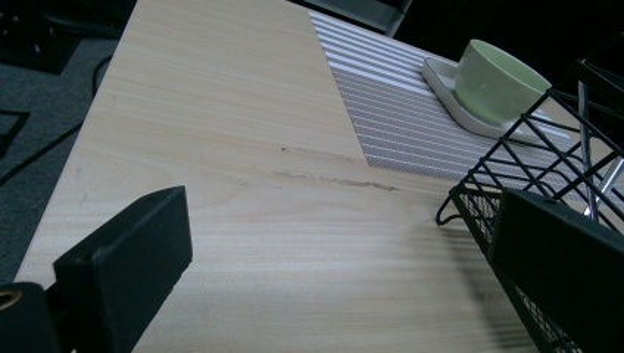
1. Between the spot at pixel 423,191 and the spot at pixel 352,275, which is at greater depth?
the spot at pixel 423,191
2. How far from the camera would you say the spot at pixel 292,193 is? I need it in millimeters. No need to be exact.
~205 mm
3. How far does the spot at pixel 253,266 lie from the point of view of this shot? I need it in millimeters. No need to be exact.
~161 mm
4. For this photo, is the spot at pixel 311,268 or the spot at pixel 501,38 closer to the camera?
the spot at pixel 311,268
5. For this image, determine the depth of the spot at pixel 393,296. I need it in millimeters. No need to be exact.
~180 mm
